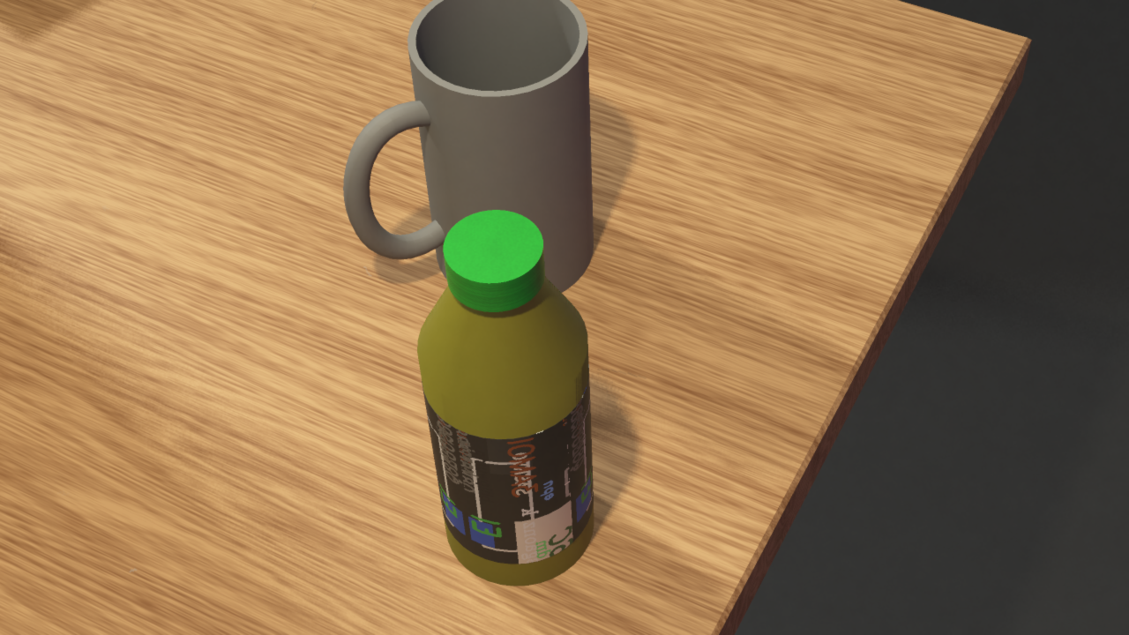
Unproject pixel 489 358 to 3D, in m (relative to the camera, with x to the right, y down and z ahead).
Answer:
(-0.023, 0.013, 0.495)

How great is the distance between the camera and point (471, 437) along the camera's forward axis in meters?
0.516

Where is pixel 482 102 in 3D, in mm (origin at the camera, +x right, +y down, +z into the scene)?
(-29, -77, 583)

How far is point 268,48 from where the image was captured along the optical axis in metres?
0.779

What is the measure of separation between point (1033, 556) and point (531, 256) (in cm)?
124.3

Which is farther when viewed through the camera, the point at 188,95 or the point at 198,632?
the point at 188,95

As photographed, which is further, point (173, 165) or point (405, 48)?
point (405, 48)

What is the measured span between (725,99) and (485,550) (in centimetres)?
27.4

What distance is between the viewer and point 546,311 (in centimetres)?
49.8

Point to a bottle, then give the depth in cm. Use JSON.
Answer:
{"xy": [508, 405], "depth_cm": 50.1}

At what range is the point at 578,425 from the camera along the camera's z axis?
530mm

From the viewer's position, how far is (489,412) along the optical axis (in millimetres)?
503

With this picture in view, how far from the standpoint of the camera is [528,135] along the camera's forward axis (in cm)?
59.7

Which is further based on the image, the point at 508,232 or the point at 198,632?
the point at 198,632

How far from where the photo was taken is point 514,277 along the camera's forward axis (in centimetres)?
47.7

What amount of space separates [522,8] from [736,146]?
0.140 meters

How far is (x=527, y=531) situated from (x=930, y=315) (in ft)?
4.350

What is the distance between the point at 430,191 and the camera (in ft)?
2.115
